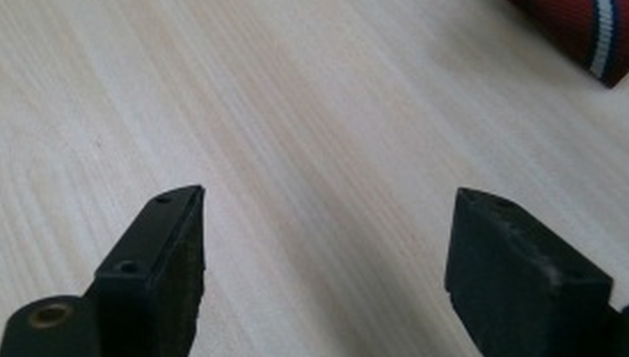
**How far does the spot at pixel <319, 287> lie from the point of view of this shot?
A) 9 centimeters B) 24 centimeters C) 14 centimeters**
C

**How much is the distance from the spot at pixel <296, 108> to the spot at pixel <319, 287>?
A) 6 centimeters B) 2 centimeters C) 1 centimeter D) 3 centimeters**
A

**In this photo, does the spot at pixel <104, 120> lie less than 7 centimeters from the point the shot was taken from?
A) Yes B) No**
B

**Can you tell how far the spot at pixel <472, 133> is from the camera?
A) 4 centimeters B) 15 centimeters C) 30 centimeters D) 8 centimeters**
B

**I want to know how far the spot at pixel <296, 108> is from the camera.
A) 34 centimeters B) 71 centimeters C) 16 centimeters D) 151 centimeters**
C

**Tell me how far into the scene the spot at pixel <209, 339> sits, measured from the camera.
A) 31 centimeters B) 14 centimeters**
B

